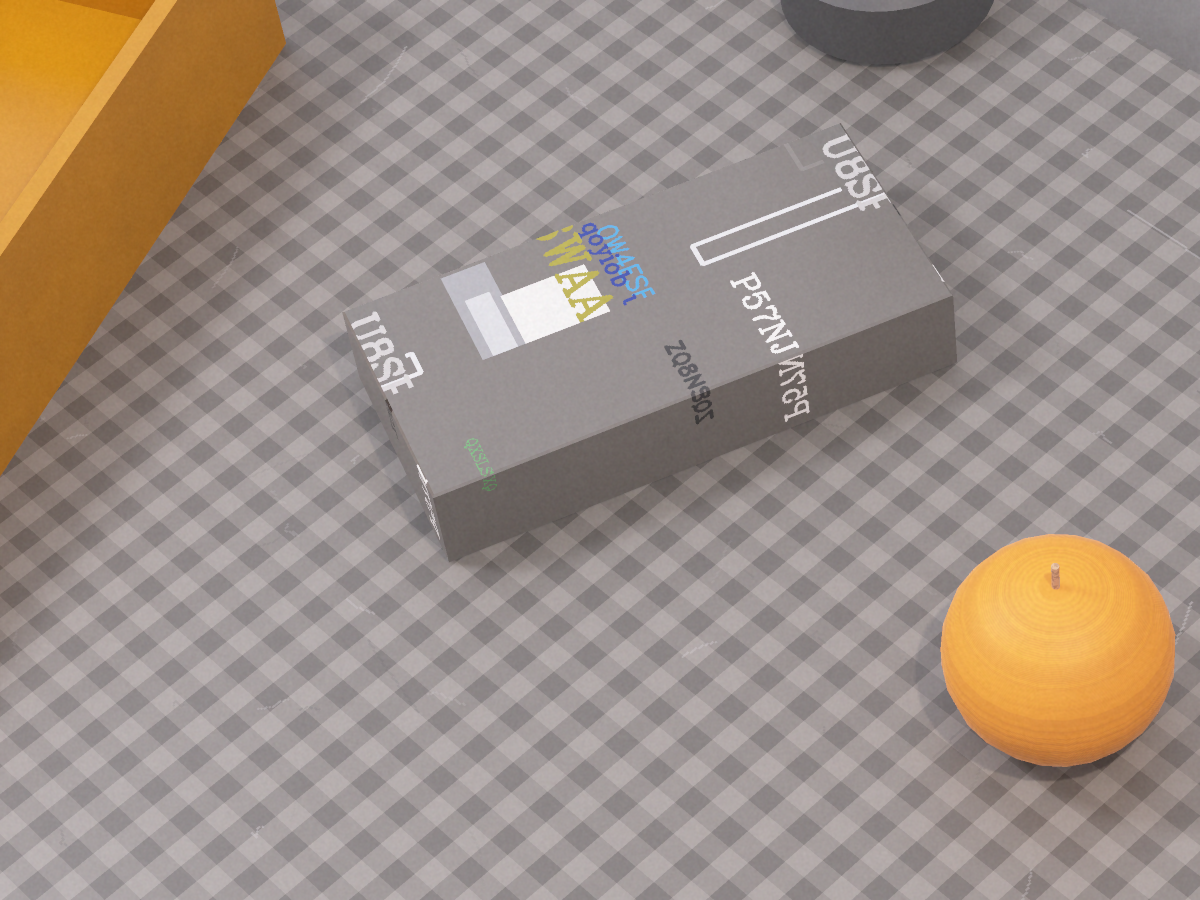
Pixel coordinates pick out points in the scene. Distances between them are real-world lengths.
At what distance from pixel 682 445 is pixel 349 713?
0.476 feet

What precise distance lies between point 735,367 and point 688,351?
1.8 centimetres

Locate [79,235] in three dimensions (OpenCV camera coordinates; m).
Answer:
(-0.184, -0.076, 1.237)

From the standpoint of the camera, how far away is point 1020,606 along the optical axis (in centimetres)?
106.1

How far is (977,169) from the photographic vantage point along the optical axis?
1.264m

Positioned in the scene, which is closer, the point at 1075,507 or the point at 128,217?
the point at 1075,507

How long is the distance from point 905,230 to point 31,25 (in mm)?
378

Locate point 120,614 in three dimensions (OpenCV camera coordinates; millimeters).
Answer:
(-162, 56, 1183)

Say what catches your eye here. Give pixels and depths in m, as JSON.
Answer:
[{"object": "box", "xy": [650, 339], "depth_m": 1.183}]

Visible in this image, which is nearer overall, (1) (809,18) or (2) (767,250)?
(2) (767,250)

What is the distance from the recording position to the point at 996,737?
1.074 m

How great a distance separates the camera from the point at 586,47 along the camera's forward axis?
1.327 metres

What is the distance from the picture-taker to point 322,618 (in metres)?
1.172

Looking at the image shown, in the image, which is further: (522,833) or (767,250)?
(767,250)

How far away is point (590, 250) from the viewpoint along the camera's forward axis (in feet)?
3.976

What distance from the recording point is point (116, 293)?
127.3cm

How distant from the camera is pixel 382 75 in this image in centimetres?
133.1

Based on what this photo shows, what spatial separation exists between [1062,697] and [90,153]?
405 millimetres
